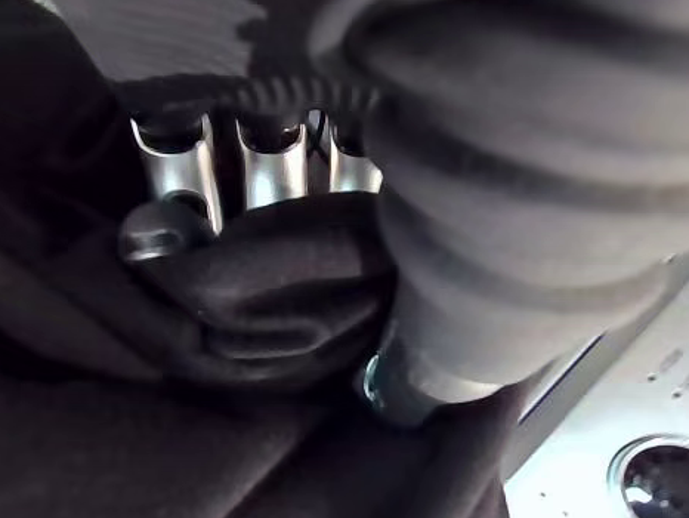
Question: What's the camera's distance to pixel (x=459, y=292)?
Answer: It's 6.6 centimeters away.

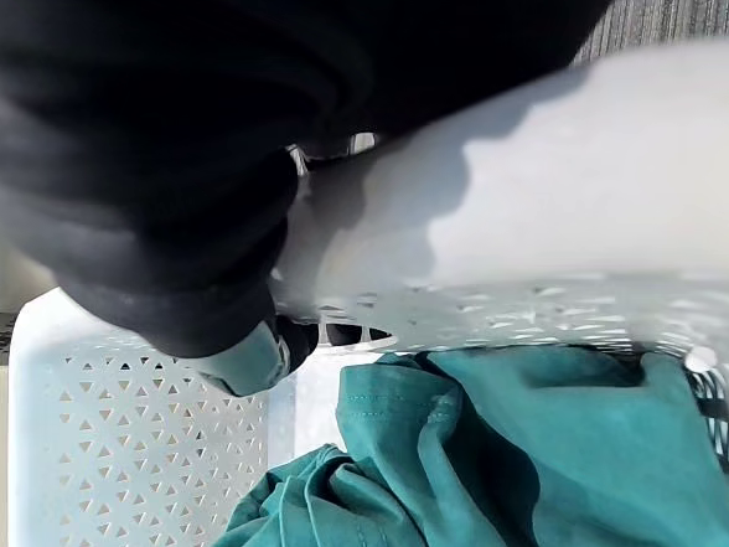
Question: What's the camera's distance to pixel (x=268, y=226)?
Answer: It's 6.2 centimeters away.

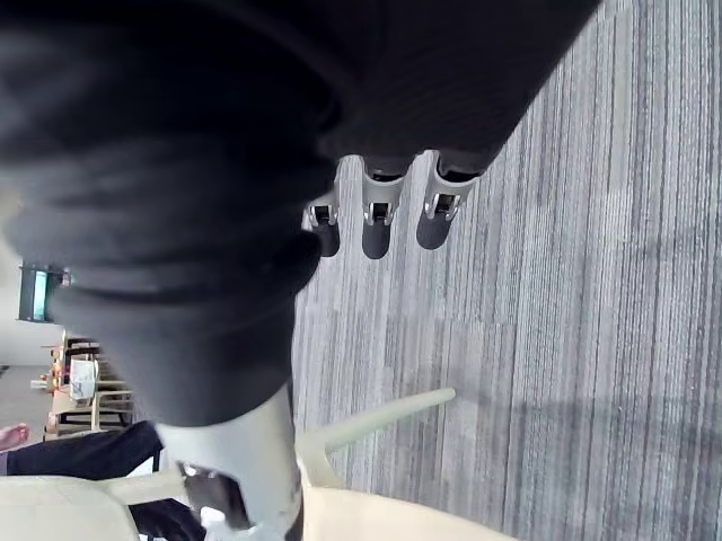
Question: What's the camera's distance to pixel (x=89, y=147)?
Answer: It's 4.1 centimeters away.

